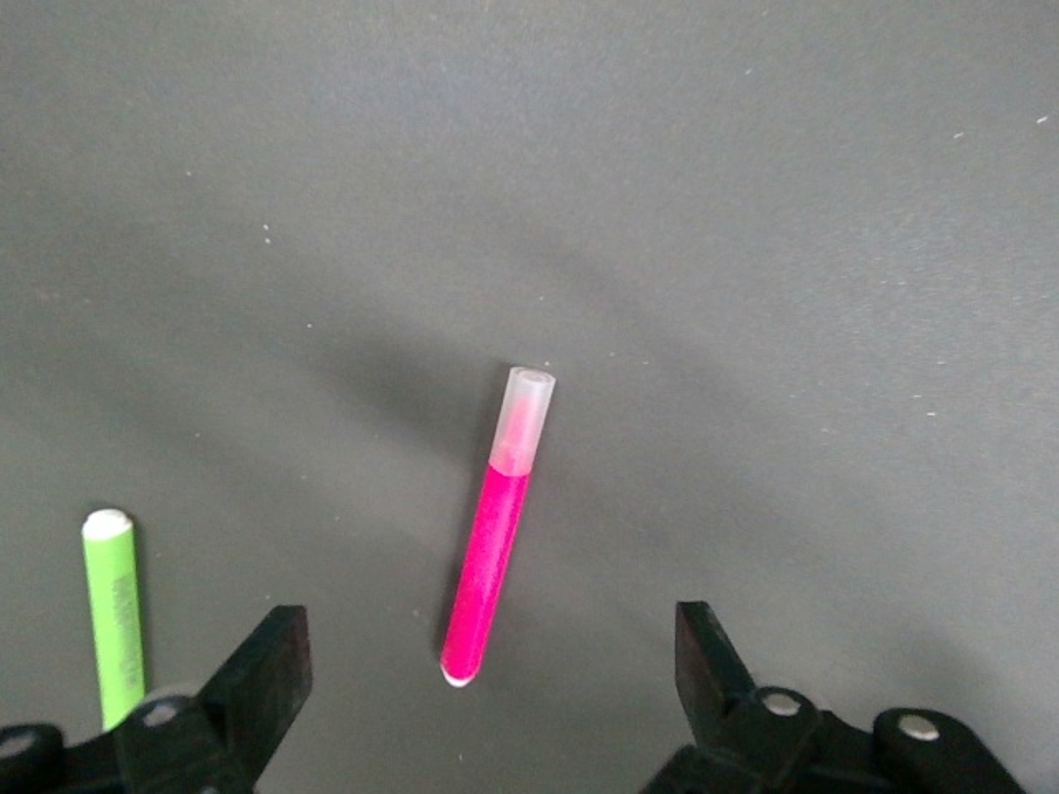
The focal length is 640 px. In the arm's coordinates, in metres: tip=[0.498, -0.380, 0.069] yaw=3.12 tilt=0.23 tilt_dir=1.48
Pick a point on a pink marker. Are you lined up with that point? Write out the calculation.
Pink marker: at (493, 530)
Spot straight below the gripper: (507, 525)
Gap right in the image ≈ -0.005 m
Gap up in the image ≈ -0.001 m
Image right, in the arm's axes = (cos(yaw), sin(yaw)) = (cos(3.12), sin(3.12)) = (-1.000, 0.022)
Image up, in the arm's axes = (-sin(yaw), cos(yaw)) = (-0.022, -1.000)
Move = gap right × image right + gap up × image up = -0.005 × (-1.000, 0.022) + (-0.001) × (-0.022, -1.000) = (0.005, 0.001) m
Goal = tip + move = (0.498, -0.380) + (0.005, 0.001) = (0.503, -0.379) m
Distance to move = √(0.005² + 0.001²) = 0.005 m
Lined up (within 0.02 m)? 0.005 < 0.02, so yes
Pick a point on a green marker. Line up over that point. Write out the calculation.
Green marker: at (115, 614)
Spot straight below the gripper: (507, 525)
Gap right in the image ≈ -0.149 m
Gap up in the image ≈ -0.035 m
Image right, in the arm's axes = (cos(yaw), sin(yaw)) = (cos(3.12), sin(3.12)) = (-1.000, 0.022)
Image up, in the arm's axes = (-sin(yaw), cos(yaw)) = (-0.022, -1.000)
Move = gap right × image right + gap up × image up = -0.149 × (-1.000, 0.022) + (-0.035) × (-0.022, -1.000) = (0.150, 0.032) m
Goal = tip + move = (0.498, -0.380) + (0.150, 0.032) = (0.648, -0.348) m
Distance to move = √(0.150² + 0.032²) = 0.153 m
Lined up before the move (within 0.02 m)? 0.153 ≥ 0.02, so no
